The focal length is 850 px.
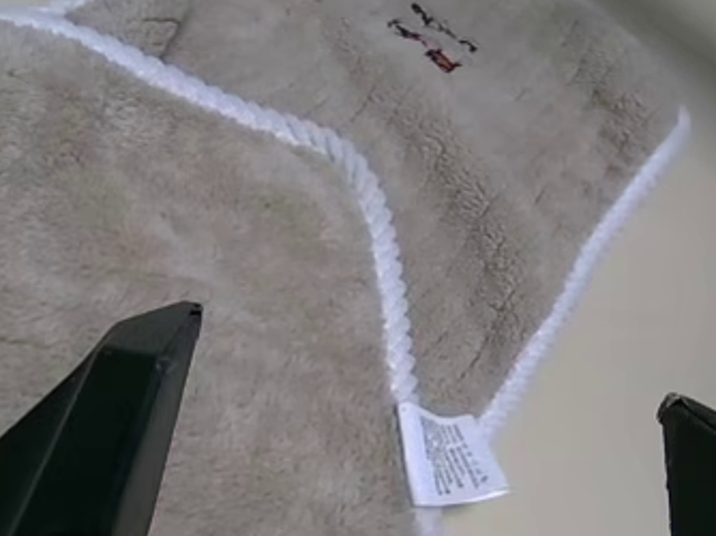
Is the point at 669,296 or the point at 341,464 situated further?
the point at 669,296

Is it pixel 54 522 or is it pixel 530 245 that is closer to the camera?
pixel 54 522

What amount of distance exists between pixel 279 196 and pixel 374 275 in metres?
0.041

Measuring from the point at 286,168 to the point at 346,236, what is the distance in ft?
0.104

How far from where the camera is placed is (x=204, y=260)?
10.08 inches

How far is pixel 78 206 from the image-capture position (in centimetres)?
25.3

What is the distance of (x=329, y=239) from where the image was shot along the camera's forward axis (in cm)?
27.7

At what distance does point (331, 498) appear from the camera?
0.219 m

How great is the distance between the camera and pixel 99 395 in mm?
94

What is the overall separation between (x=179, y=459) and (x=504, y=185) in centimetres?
16.5

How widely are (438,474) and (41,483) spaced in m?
0.167

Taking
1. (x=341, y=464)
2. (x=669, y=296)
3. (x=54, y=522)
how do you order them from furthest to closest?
(x=669, y=296), (x=341, y=464), (x=54, y=522)

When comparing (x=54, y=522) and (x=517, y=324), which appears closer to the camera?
(x=54, y=522)

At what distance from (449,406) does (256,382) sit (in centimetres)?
5.9

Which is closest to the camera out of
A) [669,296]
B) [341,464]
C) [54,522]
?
[54,522]

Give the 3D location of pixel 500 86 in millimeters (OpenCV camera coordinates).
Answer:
(60, -75, 357)

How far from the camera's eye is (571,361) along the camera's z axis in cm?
27.6

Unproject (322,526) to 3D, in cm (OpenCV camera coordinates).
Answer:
(-0.9, 6.6, 21.4)

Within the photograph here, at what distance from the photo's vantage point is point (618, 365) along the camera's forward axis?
11.08 inches

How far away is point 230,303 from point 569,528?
11.9 centimetres

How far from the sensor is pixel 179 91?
0.944 ft

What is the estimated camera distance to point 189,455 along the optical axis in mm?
215

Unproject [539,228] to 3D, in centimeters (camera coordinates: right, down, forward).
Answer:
(6.6, -1.4, 30.9)
